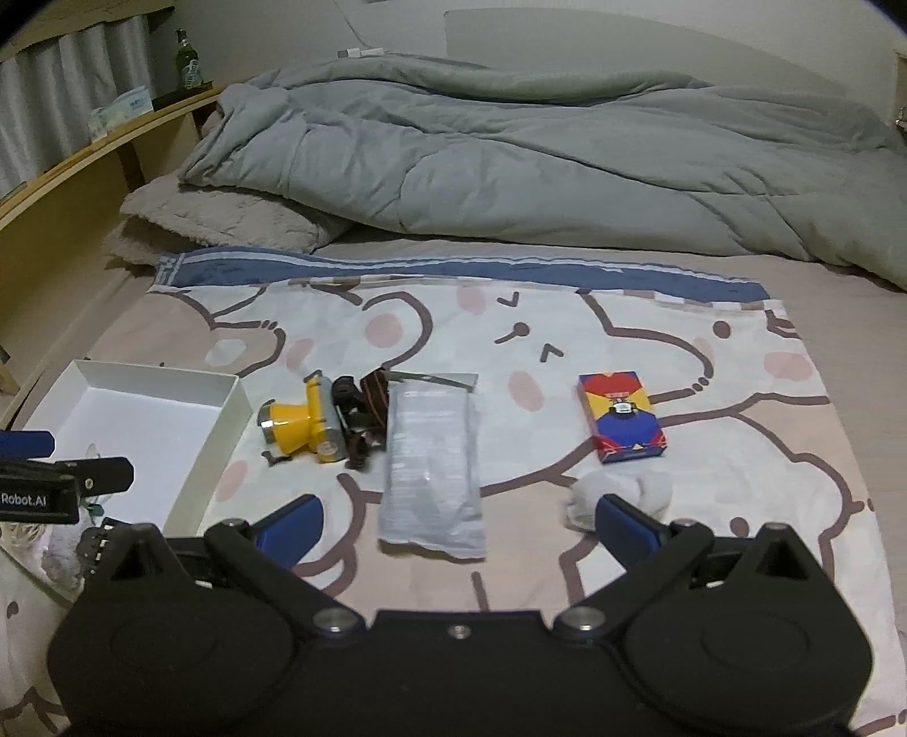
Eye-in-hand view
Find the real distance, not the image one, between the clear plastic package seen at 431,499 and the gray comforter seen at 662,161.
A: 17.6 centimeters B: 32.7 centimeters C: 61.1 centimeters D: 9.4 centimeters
C
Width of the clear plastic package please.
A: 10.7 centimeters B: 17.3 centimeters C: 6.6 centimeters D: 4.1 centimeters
C
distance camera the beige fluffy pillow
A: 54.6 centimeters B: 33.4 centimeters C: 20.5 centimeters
A
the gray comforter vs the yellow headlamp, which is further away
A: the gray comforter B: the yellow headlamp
A
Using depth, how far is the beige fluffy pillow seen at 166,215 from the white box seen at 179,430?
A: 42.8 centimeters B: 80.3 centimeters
A
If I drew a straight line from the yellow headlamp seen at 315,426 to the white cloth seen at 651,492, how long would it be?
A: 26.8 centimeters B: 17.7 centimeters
A
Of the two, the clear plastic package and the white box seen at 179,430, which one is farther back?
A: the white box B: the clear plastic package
A
